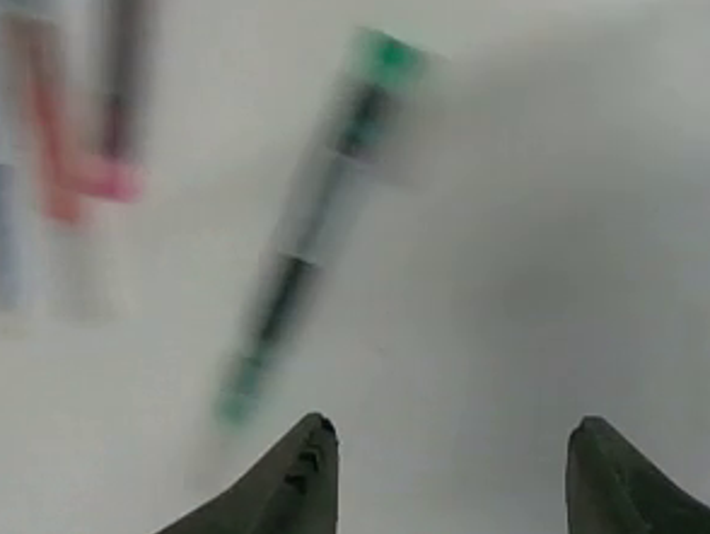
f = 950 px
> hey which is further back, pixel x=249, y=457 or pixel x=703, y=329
Pixel x=249, y=457 lies farther out.
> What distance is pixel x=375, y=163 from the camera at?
Its depth is about 23.0 cm.
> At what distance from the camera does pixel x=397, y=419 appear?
Around 24.6 cm.
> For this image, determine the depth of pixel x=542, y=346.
22.5 cm, roughly.
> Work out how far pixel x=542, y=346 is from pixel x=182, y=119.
It comes to 10.8 cm.
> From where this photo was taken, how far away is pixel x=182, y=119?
About 24.9 cm.
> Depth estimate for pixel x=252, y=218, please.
Maybe 24.8 cm.
